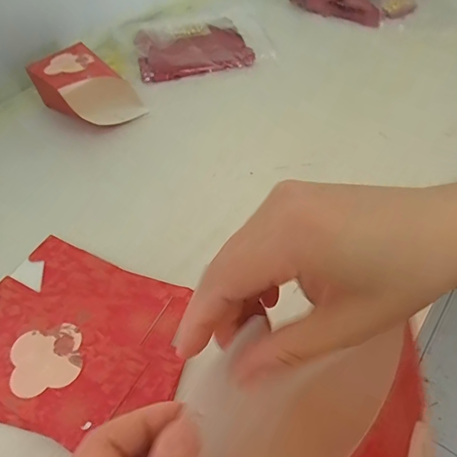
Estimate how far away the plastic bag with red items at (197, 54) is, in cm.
76.5
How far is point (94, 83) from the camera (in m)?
0.59
